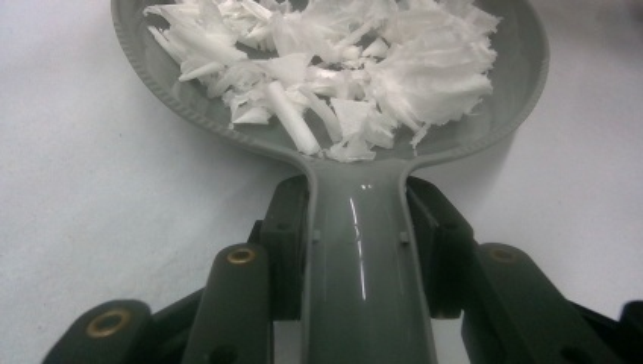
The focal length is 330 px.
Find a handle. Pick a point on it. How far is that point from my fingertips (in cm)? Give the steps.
Where the fingertips would meet: pixel (349, 203), depth ≈ 11.4 cm
Handle: pixel (364, 317), depth ≈ 6.7 cm
Forward = object depth − fingertip depth = 6.7 − 11.4 = -4.7 cm
Right of the fingertips ≈ -0.1 cm
Down from the fingertips ≈ 2.0 cm
Straight-line distance = √(forward² + right² + down²) = √((-4.7)² + (-0.1)² + 2.0²) = 5.1 cm
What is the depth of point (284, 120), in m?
0.10
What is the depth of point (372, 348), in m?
0.06
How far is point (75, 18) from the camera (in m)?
0.15
